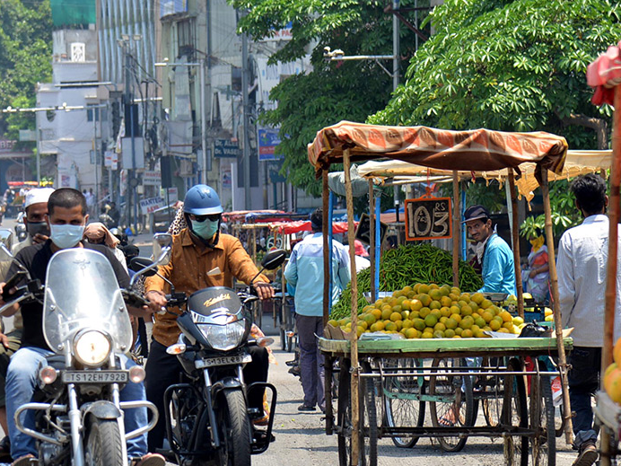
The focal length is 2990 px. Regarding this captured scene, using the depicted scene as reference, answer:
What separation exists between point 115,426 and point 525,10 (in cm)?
2169

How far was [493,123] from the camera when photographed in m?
34.0

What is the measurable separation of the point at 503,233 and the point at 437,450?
91.6 ft

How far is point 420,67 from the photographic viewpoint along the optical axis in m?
36.7

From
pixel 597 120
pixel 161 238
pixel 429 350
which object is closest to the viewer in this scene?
pixel 429 350

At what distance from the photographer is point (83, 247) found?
14465 mm

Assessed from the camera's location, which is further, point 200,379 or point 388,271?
point 388,271

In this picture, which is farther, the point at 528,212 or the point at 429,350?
the point at 528,212

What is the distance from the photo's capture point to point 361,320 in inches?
643

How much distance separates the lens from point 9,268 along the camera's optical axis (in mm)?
14703

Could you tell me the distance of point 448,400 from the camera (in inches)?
761

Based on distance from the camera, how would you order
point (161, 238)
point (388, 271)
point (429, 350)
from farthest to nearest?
point (161, 238) → point (388, 271) → point (429, 350)

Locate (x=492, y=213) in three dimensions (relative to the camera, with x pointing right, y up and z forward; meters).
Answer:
(2.34, 0.25, 38.63)

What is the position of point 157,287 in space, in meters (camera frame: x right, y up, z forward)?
(-0.83, -0.30, 16.23)

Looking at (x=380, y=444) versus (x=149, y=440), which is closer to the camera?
(x=149, y=440)

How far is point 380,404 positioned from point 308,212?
54587 millimetres

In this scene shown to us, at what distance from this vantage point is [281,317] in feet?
147

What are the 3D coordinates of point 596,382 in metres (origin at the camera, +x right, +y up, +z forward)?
(1.63, -0.85, 17.13)

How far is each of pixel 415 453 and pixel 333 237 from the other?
6582 mm

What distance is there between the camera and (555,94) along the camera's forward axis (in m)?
34.1

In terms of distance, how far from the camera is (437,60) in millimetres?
36844

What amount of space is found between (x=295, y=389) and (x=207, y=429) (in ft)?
50.4

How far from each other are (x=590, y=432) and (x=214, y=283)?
7.47 ft
